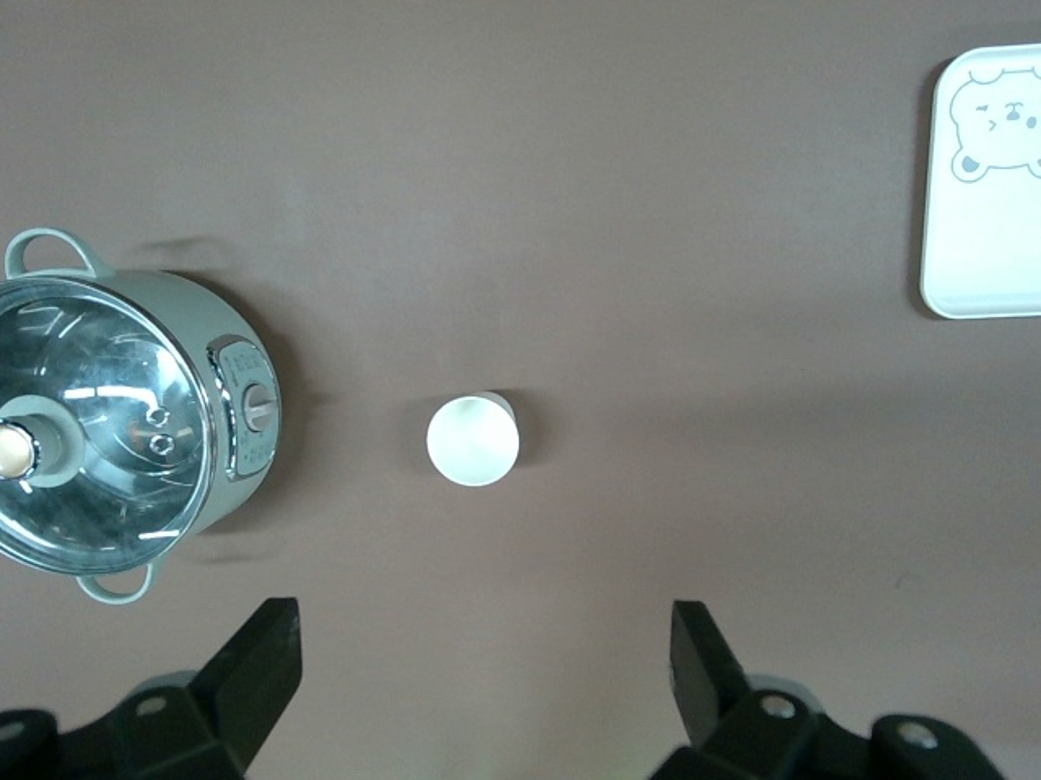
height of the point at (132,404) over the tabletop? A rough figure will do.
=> About 3 inches
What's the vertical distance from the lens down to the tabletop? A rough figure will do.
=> About 23 inches
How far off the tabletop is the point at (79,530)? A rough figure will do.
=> About 5 inches
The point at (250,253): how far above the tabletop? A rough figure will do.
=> About 0 inches
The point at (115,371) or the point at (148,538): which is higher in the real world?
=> The point at (148,538)
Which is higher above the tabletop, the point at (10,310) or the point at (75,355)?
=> The point at (10,310)
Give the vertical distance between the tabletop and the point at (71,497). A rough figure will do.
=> About 4 inches
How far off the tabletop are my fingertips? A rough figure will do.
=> About 17 inches
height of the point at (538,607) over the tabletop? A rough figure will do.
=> About 0 inches
